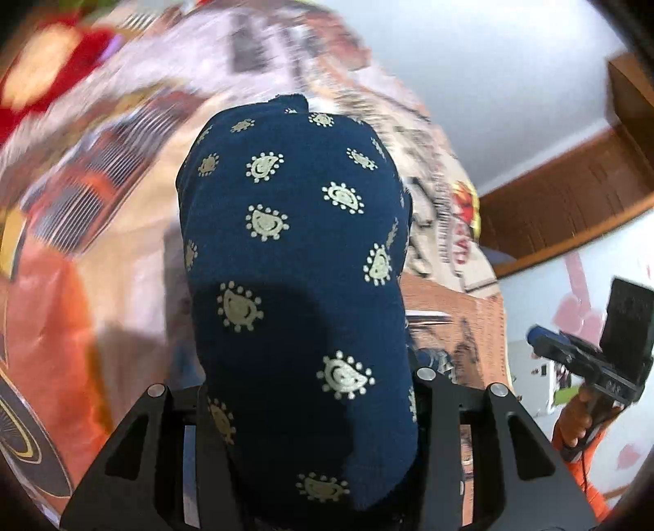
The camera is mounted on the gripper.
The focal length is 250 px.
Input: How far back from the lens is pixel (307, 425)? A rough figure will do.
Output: 4 cm from the camera.
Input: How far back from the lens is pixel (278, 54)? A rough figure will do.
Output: It's 32 cm away.
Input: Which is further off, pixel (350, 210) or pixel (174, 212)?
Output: Pixel (174, 212) is deeper.
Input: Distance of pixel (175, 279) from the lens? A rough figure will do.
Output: Looks like 17 cm.
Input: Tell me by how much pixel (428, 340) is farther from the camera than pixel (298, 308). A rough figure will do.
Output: The gap is 23 cm.
